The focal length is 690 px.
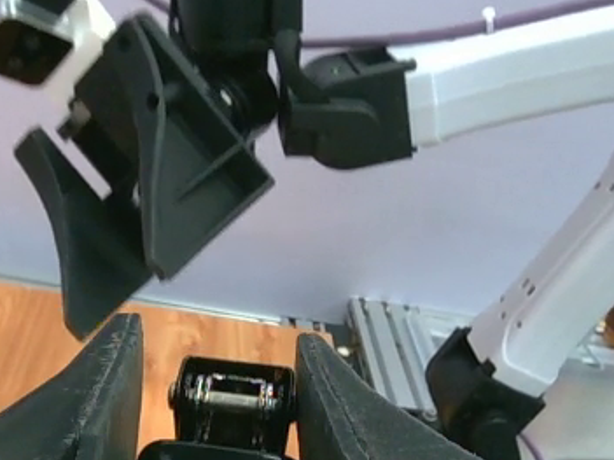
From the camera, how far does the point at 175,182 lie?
0.291 m

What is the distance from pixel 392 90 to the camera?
0.405 m

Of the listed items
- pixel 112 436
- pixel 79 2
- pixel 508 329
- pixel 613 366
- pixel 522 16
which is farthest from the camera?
pixel 613 366

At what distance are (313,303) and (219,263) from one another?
0.444 ft

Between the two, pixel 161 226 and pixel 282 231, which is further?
pixel 282 231

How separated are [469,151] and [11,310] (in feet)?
1.777

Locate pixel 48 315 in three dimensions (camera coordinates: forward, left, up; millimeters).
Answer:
(700, 275, -91)

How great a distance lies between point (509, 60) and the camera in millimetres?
414

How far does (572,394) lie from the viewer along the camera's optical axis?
0.816 meters

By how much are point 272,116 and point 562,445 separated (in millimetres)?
508

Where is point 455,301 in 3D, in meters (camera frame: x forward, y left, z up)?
(0.913, -0.192, -0.094)

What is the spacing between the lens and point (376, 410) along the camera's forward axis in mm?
100

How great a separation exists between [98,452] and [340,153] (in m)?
0.341

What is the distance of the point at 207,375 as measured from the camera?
0.125 metres

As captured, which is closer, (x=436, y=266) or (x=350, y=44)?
(x=350, y=44)

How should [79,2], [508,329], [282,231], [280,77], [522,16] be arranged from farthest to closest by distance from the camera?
[282,231] > [508,329] > [522,16] > [280,77] > [79,2]

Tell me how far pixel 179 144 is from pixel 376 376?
50.7 cm

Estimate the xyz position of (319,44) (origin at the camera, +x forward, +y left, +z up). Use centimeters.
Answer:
(46.1, -0.7, 12.2)

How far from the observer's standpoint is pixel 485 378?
1.730ft

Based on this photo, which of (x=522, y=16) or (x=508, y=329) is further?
(x=508, y=329)

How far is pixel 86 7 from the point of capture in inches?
13.44

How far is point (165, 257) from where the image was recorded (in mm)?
268

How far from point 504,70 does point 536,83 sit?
2.2cm
